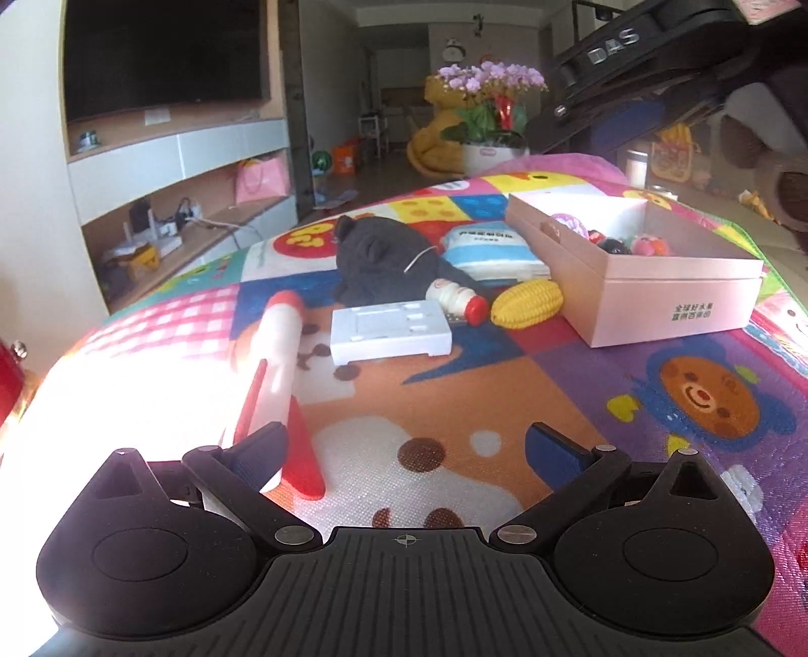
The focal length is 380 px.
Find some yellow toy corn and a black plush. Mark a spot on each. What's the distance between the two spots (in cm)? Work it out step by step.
Yellow toy corn: at (531, 302), depth ≈ 25.0 cm
Black plush: at (374, 247), depth ≈ 25.2 cm
Difference across the image ≈ 11.4 cm
Depth difference = 25.2 − 25.0 = 0.2 cm
Straight-line distance = √(difference across the image² + depth difference²) = √(11.4² + 0.2²) = 11.4 cm
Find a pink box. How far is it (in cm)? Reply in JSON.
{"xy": [618, 299], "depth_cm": 21.7}
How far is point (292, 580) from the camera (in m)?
0.048
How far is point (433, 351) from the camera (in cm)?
23.6
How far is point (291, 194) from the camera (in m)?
2.235
